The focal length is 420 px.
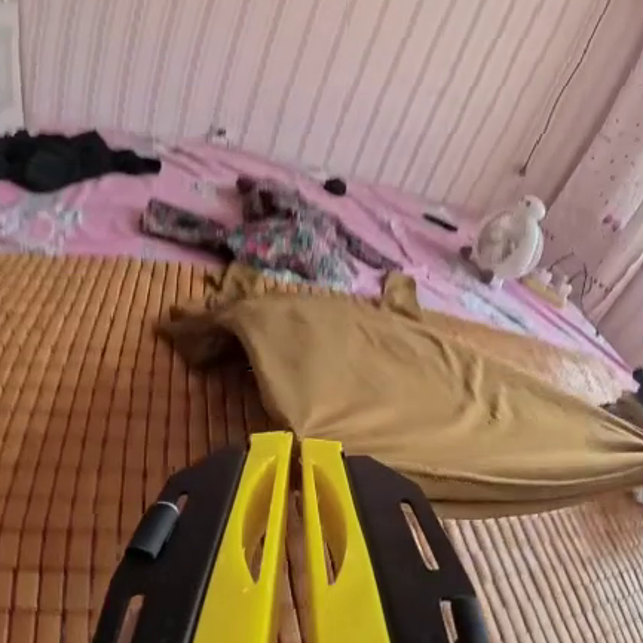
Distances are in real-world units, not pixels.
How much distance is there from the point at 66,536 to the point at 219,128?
5.759 ft

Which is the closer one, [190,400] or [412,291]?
[190,400]

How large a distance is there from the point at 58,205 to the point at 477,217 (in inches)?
74.92

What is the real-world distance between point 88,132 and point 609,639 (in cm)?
181.0

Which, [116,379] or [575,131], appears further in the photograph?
[575,131]

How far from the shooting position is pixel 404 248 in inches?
51.39

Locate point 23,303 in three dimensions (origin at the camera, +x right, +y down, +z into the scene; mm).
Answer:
(-467, -54, 570)

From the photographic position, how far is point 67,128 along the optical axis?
4.900 feet

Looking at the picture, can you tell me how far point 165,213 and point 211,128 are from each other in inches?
38.62

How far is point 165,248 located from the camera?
32.71 inches

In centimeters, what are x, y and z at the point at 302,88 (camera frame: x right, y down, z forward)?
(-7.3, -100.6, 169.7)

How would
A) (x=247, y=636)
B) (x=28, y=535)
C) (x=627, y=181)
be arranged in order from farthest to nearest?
(x=627, y=181) → (x=28, y=535) → (x=247, y=636)

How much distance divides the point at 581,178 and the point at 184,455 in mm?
2430

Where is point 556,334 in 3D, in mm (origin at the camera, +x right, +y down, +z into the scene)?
(742, 10, 1226)

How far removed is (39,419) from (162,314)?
0.894 feet

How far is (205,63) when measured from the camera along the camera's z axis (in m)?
1.548

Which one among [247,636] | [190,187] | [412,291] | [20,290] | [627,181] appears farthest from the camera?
[627,181]

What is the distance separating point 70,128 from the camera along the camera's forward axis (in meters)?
1.500

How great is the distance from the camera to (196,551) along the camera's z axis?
7.2cm

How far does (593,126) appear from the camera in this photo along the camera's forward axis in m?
1.959

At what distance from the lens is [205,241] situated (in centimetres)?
84.9

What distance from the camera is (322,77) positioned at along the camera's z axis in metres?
1.689
